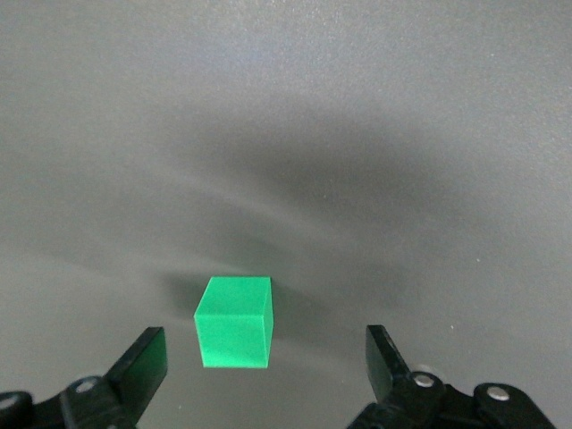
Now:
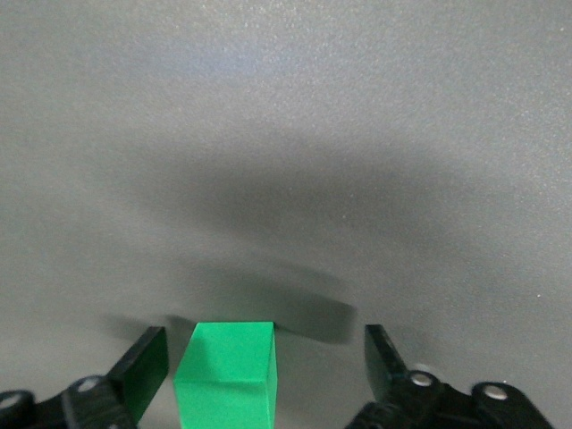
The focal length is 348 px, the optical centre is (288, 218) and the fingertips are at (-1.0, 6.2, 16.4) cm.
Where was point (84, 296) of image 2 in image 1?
[117, 247]
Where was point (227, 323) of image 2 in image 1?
[234, 277]
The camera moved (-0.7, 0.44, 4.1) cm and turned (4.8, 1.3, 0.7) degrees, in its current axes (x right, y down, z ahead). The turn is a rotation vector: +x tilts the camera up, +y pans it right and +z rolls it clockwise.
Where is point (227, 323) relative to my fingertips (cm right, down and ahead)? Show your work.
Same point in image 1: (234, 277)
Lens distortion: small
Without the rotation = (234, 277) rotated by (-4.8, -1.3, -0.7) degrees = (226, 309)
Disparity in y = 309 - 323 = -14 px
Pixels from centre = 309 - 218 = 91 px
Depth = (focal length × move down - pixels from centre × move ahead) / disparity = (348 × 0.44 - 91 × 4.1) / (-14) = (153.12 - 373.1) / (-14) = -219.98 / (-14) = 15.7 cm
Right of the camera = (x - centre x) × depth / focal length = (227 - 288) × 15.7 / 348 = -2.8 cm
Down from the camera = (y - centre y) × depth / focal length = (323 - 218) × 15.7 / 348 = 4.7 cm
Offset = (right, down, depth) - fingertips = (-2.8, 4.7, 15.7) - (-1.0, 6.2, 16.4) = (-1.8, -1.5, -0.7) cm
Between the fingers? maybe
